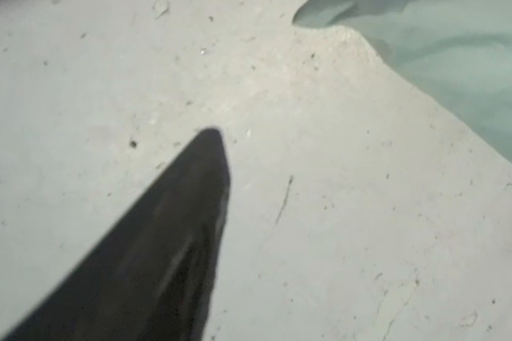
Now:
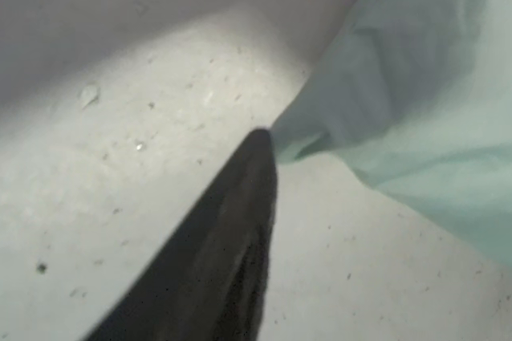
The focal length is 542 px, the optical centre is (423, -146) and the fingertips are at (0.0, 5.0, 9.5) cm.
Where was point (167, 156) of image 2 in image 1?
[226, 61]
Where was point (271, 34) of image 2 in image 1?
out of view
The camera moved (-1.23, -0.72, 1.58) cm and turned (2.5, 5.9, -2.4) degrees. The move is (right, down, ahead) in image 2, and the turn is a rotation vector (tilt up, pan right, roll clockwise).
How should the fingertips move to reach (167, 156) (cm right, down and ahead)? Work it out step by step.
In image 1: (226, 61)
Lens distortion: small
Without the rotation = (226, 61) rotated by (-2.5, -5.9, 2.4) degrees = (146, 89)
Shift in y = 89 − 156 = -67 px
Pixels from centre = 89 − (-146) = 235 px
Depth = (focal length × move down − pixels from centre × move ahead) ÷ shift = (542 × (-0.72) − 235 × 1.58) ÷ (-67) = (-390.24 − 371.3) ÷ (-67) = -761.54 ÷ (-67) = 11.4 cm
Right of the camera ≈ -5.4 cm
Down from the camera ≈ 6.0 cm
Offset = (right, down, depth) − fingertips = (-5.4, 6.0, 11.4) − (0.0, 5.0, 9.5) = (-5.4, 1.0, 1.9) cm
Would closing now pinch that exact spot? no
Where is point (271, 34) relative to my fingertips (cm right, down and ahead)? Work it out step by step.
In image 1: out of view, so can't triangulate
Depth by eye ≈ 12.7 cm
Right of the camera ≈ -3.6 cm
Down from the camera ≈ 3.9 cm
Offset = (right, down, depth) − fingertips = (-3.6, 3.9, 12.7) − (0.0, 5.0, 9.5) = (-3.6, -1.1, 3.2) cm
Would closing now pinch that exact spot? no
